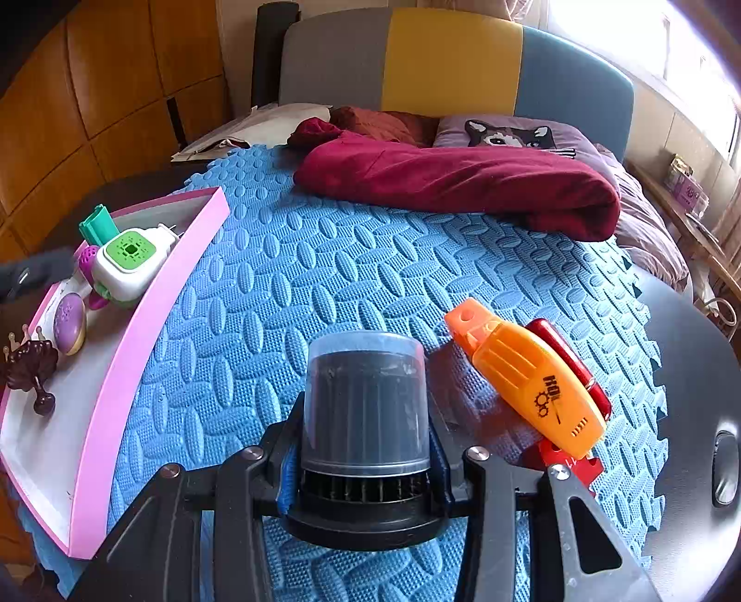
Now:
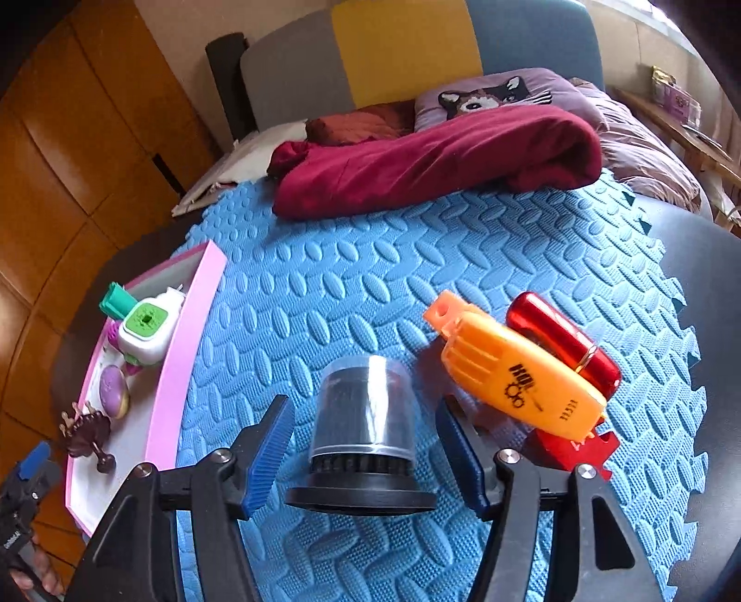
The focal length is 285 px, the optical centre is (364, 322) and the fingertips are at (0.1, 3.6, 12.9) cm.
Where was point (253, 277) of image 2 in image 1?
[256, 237]
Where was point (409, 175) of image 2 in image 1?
[441, 183]
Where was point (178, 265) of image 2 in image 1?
[176, 205]
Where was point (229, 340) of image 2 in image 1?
[217, 295]
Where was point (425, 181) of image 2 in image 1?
[456, 193]
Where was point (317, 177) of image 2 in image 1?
[349, 158]
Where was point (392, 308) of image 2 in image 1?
[406, 303]
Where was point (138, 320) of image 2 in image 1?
[121, 248]
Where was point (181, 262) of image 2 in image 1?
[180, 202]
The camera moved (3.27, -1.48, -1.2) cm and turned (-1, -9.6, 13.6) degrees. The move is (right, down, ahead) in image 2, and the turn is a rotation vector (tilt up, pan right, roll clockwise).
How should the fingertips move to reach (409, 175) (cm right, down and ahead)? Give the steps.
In image 1: (441, 183)
Lens distortion: large, but it has little effect on this depth
With the camera's turn undone = (441, 183) rotated by (1, 9.6, -13.6) degrees = (457, 148)
Parallax in x = 457 − 409 = 48 px
Pixels from centre = 457 − 364 = 93 px
Depth = (focal length × move right − pixels from centre × move ahead) / parallax = (285 × 3.27 − 93 × (-1.2)) / 48 = (931.95 − (-111.6)) / 48 = 1043.55 / 48 = 21.7 cm
Right of the camera ≈ 3.8 cm
Down from the camera ≈ -12.6 cm
Offset = (right, down, depth) − fingertips = (3.8, -12.6, 21.7) − (0.1, 3.6, 12.9) = (3.7, -16.2, 8.8) cm
Between the fingers? no
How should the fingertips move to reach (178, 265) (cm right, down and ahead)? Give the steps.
In image 1: (176, 205)
Lens distortion: too large to triangulate
Depth ≈ 26.2 cm
Right of the camera ≈ -20.5 cm
Down from the camera ≈ -6.3 cm
Offset = (right, down, depth) − fingertips = (-20.5, -6.3, 26.2) − (0.1, 3.6, 12.9) = (-20.6, -9.9, 13.3) cm
Between the fingers? no
